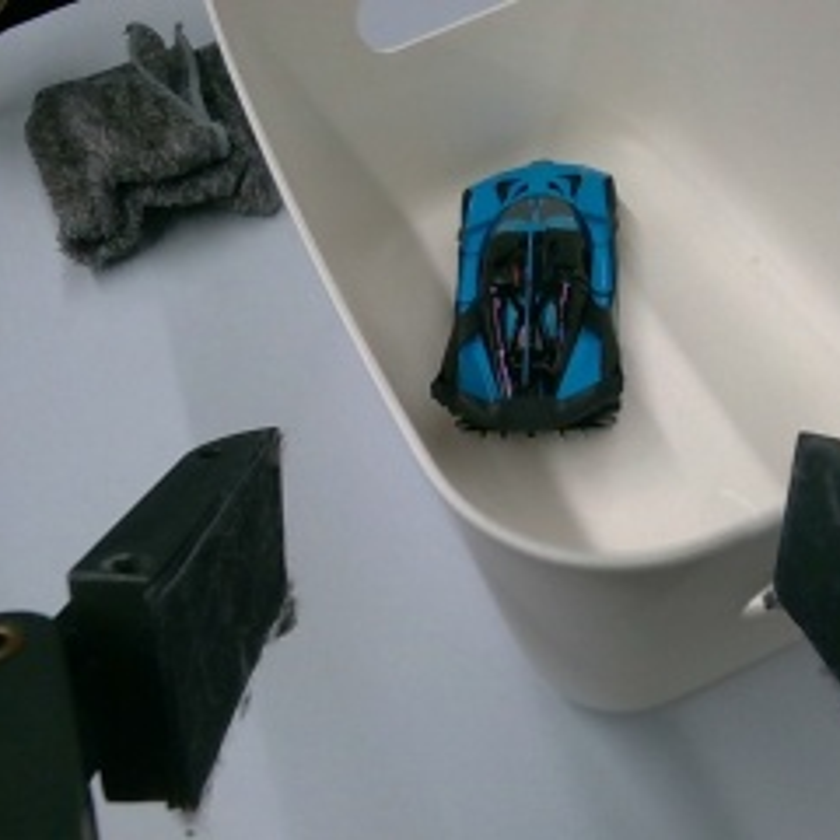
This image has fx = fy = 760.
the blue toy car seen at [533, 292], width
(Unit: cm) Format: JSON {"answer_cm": 6.1}
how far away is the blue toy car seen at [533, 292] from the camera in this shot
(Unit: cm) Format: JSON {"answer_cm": 29.1}
